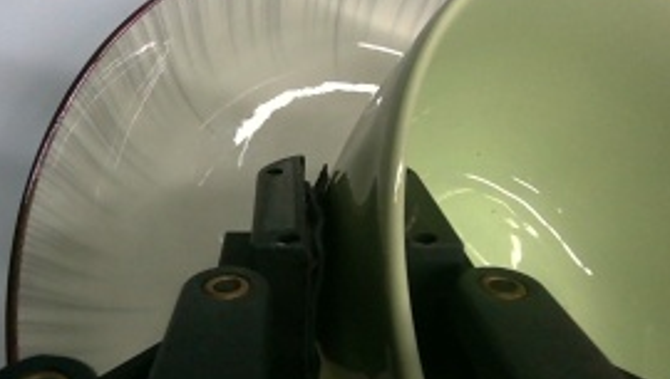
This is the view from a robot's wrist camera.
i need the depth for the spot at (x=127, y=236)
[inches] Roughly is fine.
4 inches

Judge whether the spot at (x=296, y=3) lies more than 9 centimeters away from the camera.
Yes

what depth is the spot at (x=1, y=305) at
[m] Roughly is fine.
0.10 meters

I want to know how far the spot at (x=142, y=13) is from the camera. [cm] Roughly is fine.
11 centimeters

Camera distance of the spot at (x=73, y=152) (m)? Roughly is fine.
0.10 meters

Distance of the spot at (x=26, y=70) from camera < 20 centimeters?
Yes

